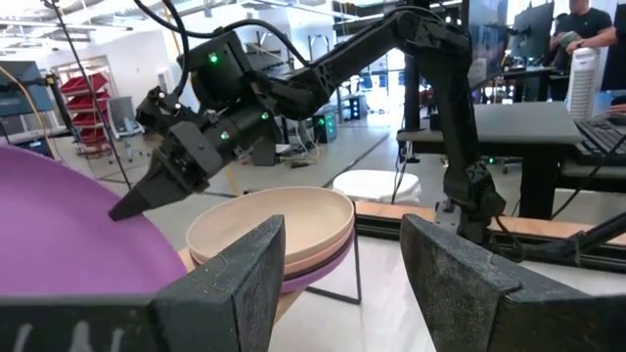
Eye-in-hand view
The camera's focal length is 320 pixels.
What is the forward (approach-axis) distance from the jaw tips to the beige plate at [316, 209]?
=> 27.1 centimeters along the approach axis.
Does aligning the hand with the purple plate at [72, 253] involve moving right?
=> no
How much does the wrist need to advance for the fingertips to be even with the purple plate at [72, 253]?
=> Around 15.9 centimeters to go.
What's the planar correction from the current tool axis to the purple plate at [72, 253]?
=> The gripper should go 24.2 centimeters to the left and 11.4 centimeters down.
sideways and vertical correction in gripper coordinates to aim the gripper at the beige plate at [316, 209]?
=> The alignment correction needed for the beige plate at [316, 209] in gripper coordinates is 1.0 centimeters to the left and 12.0 centimeters down.
